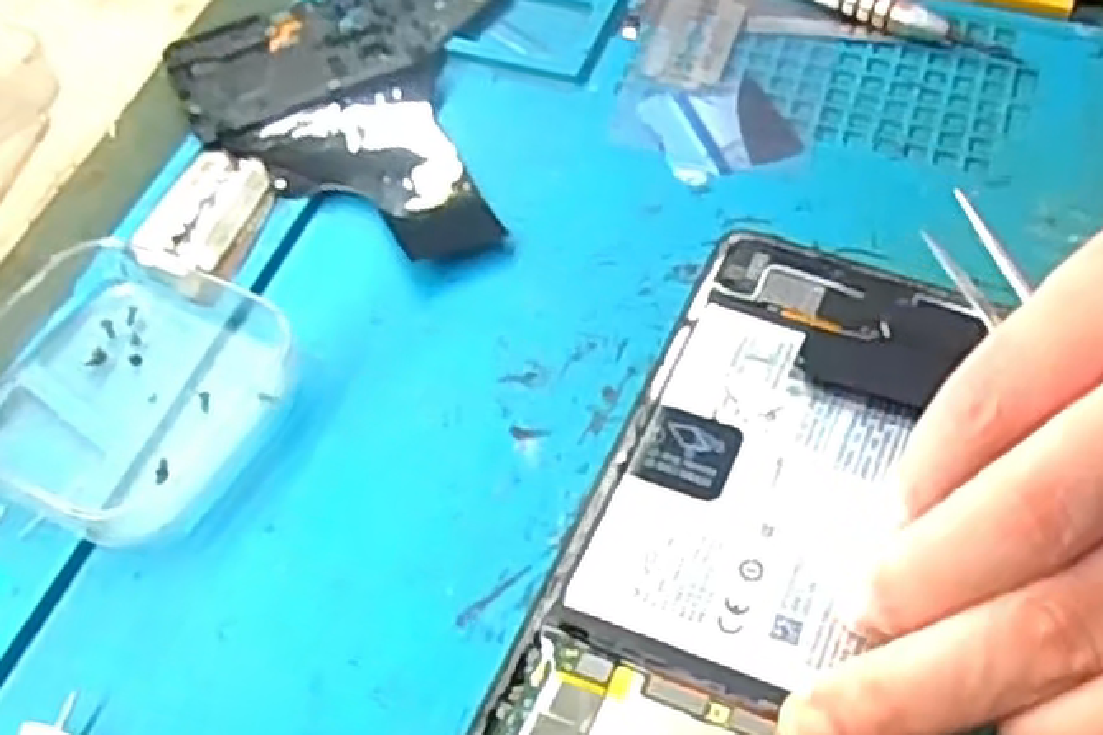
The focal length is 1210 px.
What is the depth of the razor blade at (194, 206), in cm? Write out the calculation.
Endpoints: (253, 160), (177, 271)
True size ≈ 3.3 cm
Size in pixels = sqrt((253 - 177)^2 + (271 - 160)^2) = 135 px
Distance = focal length * true size / size in pixels = 1210 * 3.3 / 135 = 29.6 cm
